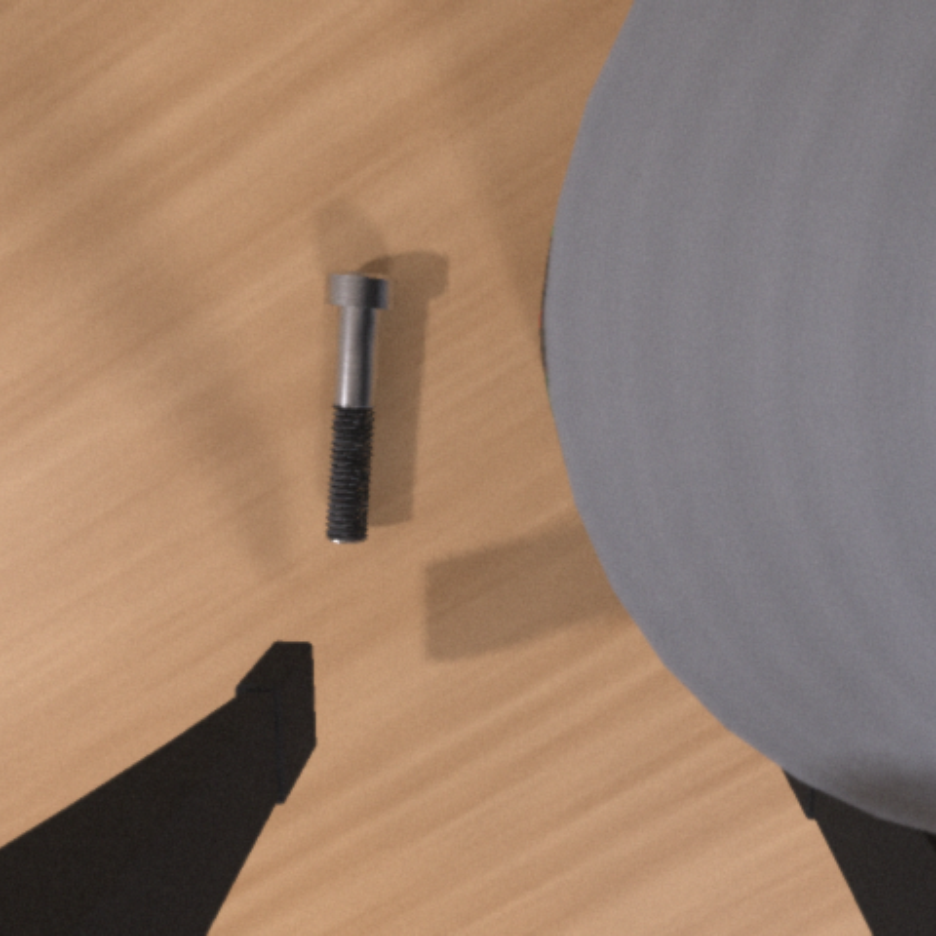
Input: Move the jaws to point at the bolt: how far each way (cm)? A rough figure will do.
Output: Left 3 centimeters, up 5 centimeters
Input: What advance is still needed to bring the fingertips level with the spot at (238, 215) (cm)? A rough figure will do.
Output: 2 centimeters
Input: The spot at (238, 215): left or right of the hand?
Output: Left
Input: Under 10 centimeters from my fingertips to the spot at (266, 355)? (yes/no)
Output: Yes
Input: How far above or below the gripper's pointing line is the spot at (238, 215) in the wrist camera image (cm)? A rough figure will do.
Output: Up 8 centimeters
